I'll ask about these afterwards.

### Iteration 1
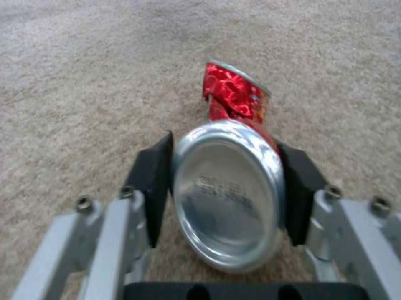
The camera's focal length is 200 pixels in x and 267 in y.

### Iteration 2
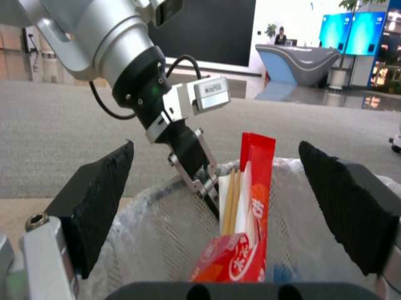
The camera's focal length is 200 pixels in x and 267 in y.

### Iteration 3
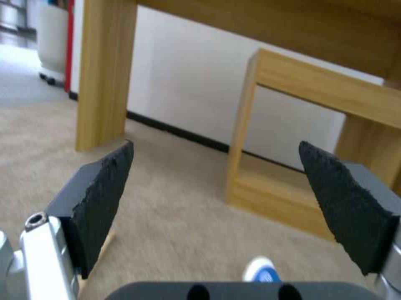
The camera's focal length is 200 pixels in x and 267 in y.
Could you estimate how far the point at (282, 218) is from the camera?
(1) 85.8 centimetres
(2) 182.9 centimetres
1

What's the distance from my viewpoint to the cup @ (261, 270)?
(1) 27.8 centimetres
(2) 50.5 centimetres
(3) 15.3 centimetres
2

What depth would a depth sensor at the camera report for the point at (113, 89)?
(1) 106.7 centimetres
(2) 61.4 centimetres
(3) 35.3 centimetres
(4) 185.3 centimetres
1

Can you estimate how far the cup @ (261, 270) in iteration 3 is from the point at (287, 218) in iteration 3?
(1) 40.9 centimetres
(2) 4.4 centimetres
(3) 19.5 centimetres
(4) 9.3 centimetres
1

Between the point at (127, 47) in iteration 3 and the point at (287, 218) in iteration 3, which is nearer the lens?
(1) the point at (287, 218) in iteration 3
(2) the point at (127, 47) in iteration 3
1

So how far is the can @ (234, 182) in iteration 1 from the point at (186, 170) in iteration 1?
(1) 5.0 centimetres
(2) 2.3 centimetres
2

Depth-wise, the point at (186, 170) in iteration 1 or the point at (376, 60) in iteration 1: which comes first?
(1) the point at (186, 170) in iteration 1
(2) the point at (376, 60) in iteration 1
1

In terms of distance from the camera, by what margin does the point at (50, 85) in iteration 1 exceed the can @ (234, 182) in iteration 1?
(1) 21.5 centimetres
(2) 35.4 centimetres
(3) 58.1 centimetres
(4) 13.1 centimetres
4

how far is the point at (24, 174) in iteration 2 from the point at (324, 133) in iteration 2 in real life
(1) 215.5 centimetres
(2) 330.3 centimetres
1

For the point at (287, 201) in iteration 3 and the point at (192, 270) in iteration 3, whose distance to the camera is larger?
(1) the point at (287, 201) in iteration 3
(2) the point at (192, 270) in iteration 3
1

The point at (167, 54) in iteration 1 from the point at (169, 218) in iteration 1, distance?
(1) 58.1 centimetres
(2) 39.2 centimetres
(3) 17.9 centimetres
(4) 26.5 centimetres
3

